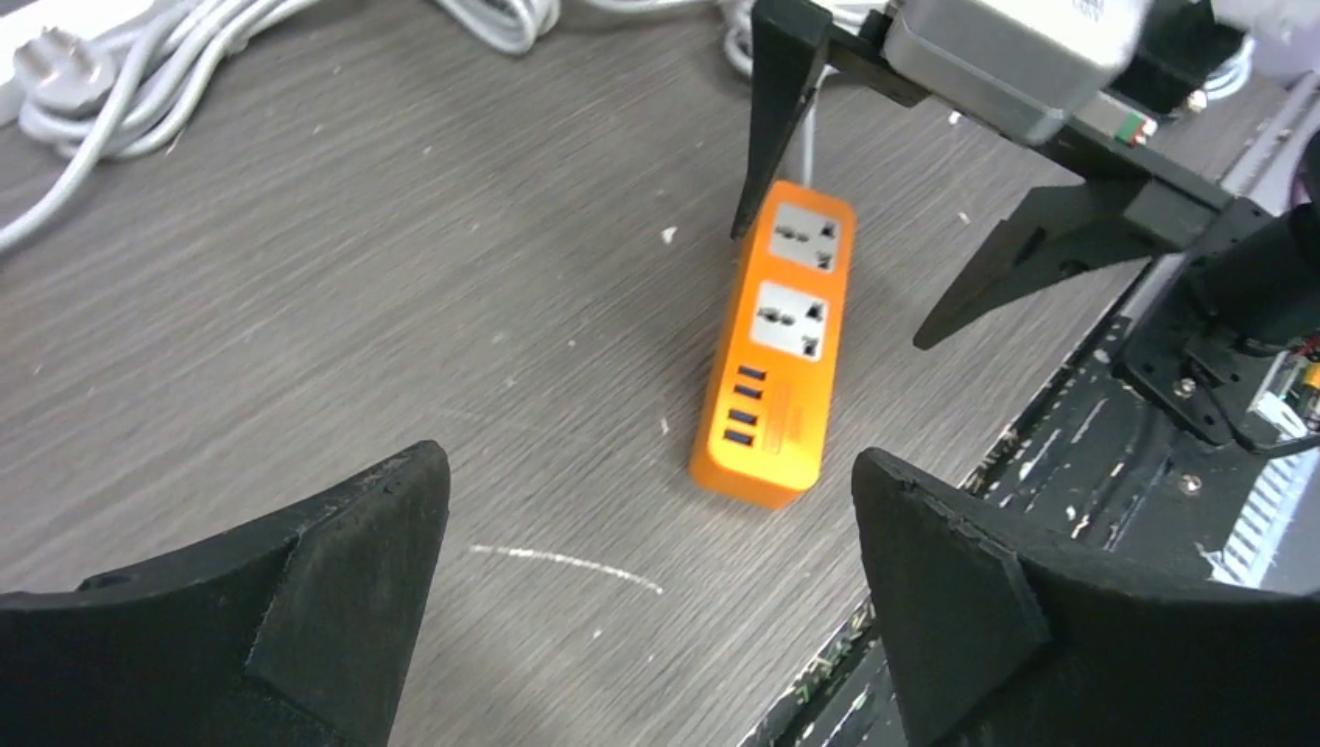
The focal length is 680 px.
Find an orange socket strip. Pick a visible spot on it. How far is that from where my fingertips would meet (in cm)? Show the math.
Where the fingertips would meet: at (648, 458), depth: about 14.9 cm
Orange socket strip: at (758, 452), depth: about 27.5 cm
Ahead = object depth - fingertip depth = 27.5 - 14.9 = 12.6 cm
Right of the fingertips: about 4.3 cm
Down from the fingertips: about 1.2 cm
Straight-line distance = sqrt(ahead^2 + right^2 + down^2) = sqrt(12.6^2 + 4.3^2 + 1.2^2) = 13.4 cm
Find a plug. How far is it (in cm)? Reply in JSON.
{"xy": [66, 70], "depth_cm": 28.4}
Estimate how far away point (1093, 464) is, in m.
0.342
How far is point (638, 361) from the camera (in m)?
0.317
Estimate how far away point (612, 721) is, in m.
0.253
